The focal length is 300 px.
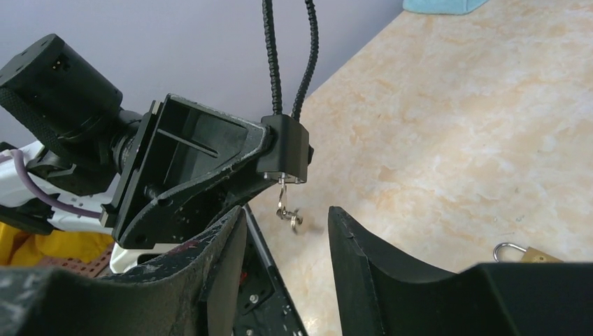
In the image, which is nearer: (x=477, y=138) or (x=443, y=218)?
(x=443, y=218)

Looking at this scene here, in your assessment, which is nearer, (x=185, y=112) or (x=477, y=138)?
(x=185, y=112)

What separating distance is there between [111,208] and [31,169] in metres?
0.177

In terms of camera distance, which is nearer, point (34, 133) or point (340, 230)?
point (340, 230)

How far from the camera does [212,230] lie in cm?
10.8

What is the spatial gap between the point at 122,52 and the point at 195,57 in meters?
0.135

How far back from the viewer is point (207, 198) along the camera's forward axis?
22.0 centimetres

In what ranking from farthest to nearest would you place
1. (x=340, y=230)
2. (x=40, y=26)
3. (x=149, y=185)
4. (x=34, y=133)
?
1. (x=40, y=26)
2. (x=34, y=133)
3. (x=149, y=185)
4. (x=340, y=230)

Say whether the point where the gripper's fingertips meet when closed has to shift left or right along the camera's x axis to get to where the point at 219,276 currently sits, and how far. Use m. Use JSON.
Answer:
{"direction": "left", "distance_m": 0.020}

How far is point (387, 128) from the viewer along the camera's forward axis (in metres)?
0.548

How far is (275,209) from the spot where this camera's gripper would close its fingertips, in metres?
0.454

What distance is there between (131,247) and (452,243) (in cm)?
36.7

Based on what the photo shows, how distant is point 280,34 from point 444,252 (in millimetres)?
550

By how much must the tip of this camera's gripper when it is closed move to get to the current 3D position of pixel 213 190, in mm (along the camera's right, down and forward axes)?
(-56, -6, 68)

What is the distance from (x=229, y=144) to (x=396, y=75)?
53.1 centimetres

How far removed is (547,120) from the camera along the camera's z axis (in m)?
0.403

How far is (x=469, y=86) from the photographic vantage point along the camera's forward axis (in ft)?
1.638

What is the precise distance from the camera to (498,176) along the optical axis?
0.399 meters

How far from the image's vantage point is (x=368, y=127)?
57.7 centimetres

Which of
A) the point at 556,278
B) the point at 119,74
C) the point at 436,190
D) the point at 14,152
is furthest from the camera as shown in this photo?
the point at 119,74

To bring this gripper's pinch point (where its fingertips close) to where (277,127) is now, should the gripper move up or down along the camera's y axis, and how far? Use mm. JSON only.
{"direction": "up", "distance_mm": 42}

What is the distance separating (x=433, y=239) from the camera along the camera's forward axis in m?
0.403

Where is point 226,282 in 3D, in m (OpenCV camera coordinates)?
(-0.024, 0.038, 0.102)

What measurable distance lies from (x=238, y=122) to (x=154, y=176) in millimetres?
70

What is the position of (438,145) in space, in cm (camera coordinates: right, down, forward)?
(22.3, -3.9, 47.3)

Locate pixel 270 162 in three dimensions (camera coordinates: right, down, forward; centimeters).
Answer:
(-1.3, -0.4, 15.3)

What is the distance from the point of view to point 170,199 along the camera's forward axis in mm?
178
